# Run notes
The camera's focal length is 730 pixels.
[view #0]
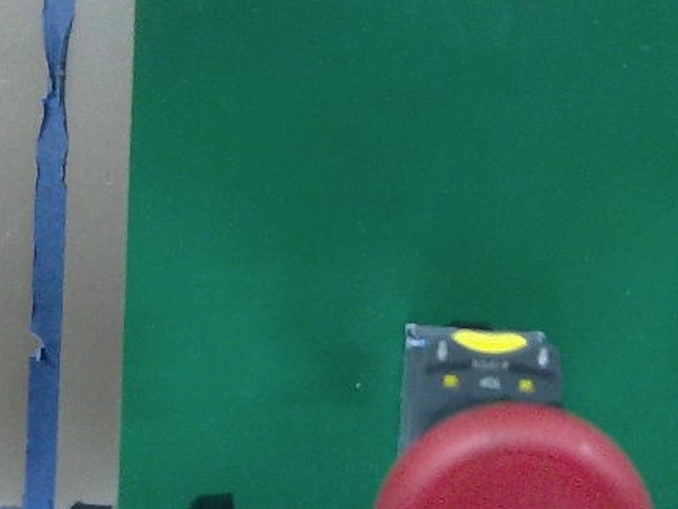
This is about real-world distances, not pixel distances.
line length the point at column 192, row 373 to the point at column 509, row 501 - 75 millimeters.
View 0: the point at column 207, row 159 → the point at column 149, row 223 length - 19 millimeters.
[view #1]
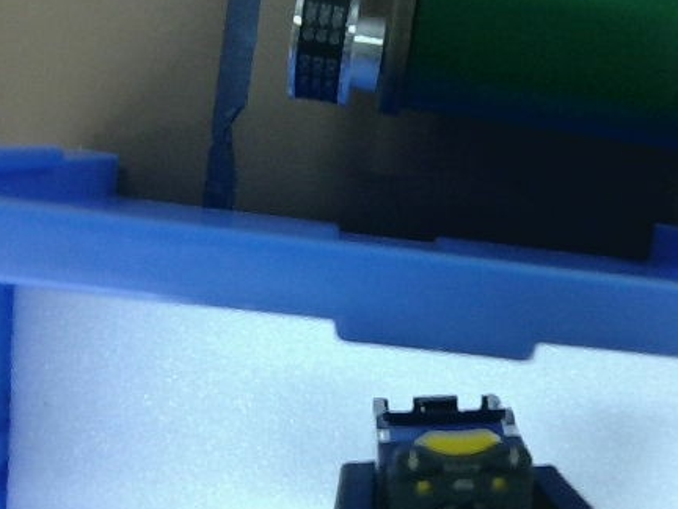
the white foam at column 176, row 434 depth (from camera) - 229 millimeters.
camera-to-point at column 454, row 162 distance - 237 millimeters.
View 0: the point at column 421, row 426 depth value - 155 millimeters.
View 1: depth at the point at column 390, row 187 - 239 millimeters.
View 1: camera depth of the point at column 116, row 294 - 106 millimeters.
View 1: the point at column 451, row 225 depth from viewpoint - 240 millimeters.
